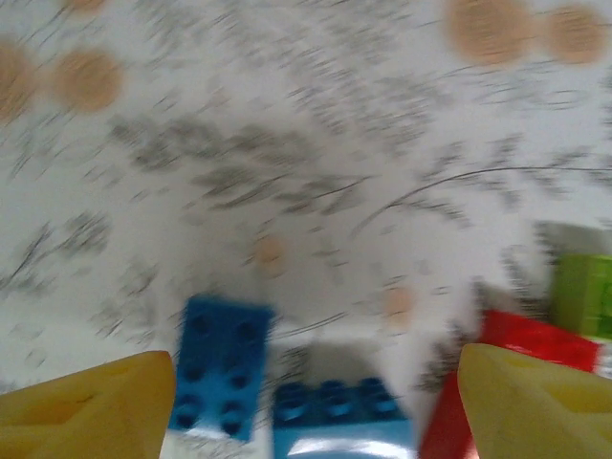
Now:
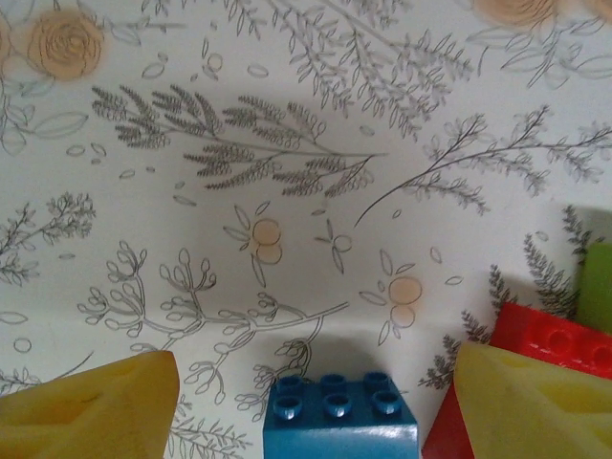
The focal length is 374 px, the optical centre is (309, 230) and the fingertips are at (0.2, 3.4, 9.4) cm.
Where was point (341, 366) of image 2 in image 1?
[339, 372]
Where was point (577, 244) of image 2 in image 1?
[551, 255]
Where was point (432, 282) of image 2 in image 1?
[421, 292]
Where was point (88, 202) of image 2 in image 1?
[103, 221]
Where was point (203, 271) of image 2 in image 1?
[210, 284]
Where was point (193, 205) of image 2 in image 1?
[201, 223]
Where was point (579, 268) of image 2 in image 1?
[556, 277]
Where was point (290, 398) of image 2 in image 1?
[294, 400]
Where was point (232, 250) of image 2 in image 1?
[238, 264]
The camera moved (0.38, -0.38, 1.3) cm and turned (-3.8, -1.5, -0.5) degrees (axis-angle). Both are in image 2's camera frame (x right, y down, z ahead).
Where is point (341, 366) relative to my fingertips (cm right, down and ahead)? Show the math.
Same point in image 1: (339, 372)
Lens distortion: small
With the camera's turn undone = (339, 372) rotated by (3.8, 1.5, 0.5) degrees = (347, 345)
Parallax in y = 345 - 366 = -21 px
Pixels from centre = 345 - 230 = 115 px
Depth = (focal length * move down - pixels from centre * move ahead) / parallax = (374 * (-0.38) - 115 * 1.3) / (-21) = (-142.12 - 149.5) / (-21) = -291.62 / (-21) = 13.9 cm
Right of the camera = (x - centre x) * depth / focal length = (341 - 309) * 13.9 / 374 = 1.2 cm
Down from the camera = (y - centre y) * depth / focal length = (366 - 230) * 13.9 / 374 = 5.1 cm
From the fingertips = (right, down, depth) - fingertips = (1.2, 5.1, 13.9) - (0.2, 3.4, 9.4) = (1.0, 1.7, 4.5) cm
Is that point where the fingertips would close? no
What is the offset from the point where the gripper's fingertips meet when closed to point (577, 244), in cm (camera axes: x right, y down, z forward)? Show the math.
Same point in image 1: (551, 255)
Lens distortion: small
With the camera's turn undone = (551, 255) rotated by (3.8, 1.5, 0.5) degrees = (564, 233)
Parallax in x = 564 - 577 = -13 px
Pixels from centre = 564 - 309 = 255 px
Depth = (focal length * move right - pixels from centre * move ahead) / parallax = (374 * 0.38 - 255 * 1.3) / (-13) = (142.12 - 331.5) / (-13) = -189.38 / (-13) = 14.6 cm
Right of the camera = (x - centre x) * depth / focal length = (577 - 309) * 14.6 / 374 = 10.5 cm
Down from the camera = (y - centre y) * depth / focal length = (244 - 230) * 14.6 / 374 = 0.5 cm
From the fingertips = (right, down, depth) - fingertips = (10.5, 0.5, 14.6) - (0.2, 3.4, 9.4) = (10.3, -2.9, 5.2) cm
Is that point where the fingertips would close? no
